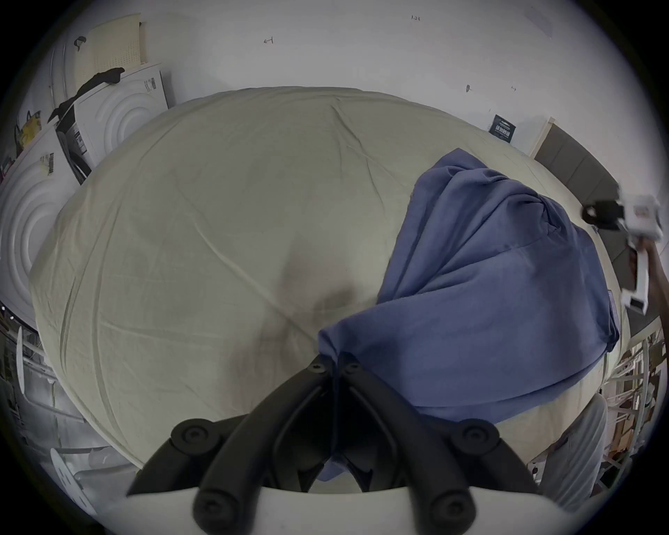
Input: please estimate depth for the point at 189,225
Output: The point at 189,225 sits about 15.4 cm away.
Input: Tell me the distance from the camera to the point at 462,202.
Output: Maybe 17.4 cm.
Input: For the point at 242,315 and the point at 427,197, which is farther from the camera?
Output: The point at 427,197 is deeper.
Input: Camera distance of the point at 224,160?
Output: Estimated at 21.5 cm.
